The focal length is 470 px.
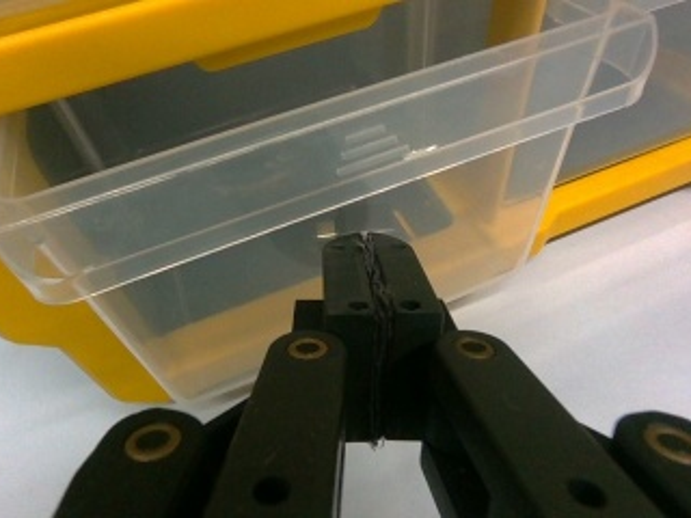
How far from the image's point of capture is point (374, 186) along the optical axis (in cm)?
10.3

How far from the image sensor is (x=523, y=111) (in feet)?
0.350

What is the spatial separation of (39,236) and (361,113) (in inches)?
2.42

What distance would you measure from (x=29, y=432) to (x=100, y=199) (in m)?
0.121

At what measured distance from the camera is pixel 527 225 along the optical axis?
0.155 meters

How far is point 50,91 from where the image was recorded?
7.8 cm

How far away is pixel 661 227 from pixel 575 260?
1.58 inches

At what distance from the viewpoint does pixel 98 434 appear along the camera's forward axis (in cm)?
15.1

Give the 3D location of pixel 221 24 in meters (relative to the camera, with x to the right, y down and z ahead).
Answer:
(-0.022, -0.042, 0.082)

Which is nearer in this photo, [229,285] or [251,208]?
[251,208]

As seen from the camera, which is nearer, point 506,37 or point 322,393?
point 322,393

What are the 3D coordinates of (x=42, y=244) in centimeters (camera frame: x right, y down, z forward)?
(-5.3, -0.2, 7.8)

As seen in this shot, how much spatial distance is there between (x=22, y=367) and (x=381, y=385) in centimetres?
15.6

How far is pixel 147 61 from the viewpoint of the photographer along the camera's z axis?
0.081 m

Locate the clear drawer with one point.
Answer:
(294, 203)

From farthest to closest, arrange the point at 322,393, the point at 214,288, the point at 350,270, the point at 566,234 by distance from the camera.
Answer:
the point at 566,234 > the point at 214,288 > the point at 350,270 > the point at 322,393

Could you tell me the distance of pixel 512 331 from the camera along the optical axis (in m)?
0.166

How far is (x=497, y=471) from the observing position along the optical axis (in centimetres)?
5.5
